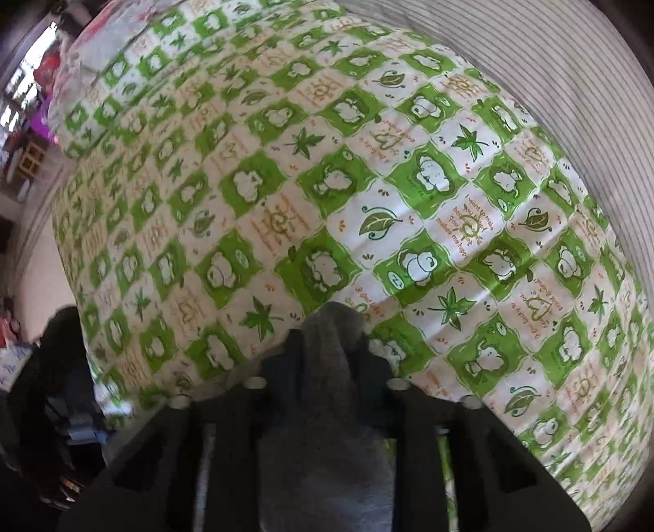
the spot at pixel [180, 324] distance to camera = 16.3 cm
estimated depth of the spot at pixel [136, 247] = 18.3 cm
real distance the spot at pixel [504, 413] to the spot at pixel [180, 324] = 22.8 cm
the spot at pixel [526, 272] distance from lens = 12.2 cm
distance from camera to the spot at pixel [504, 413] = 10.4 cm
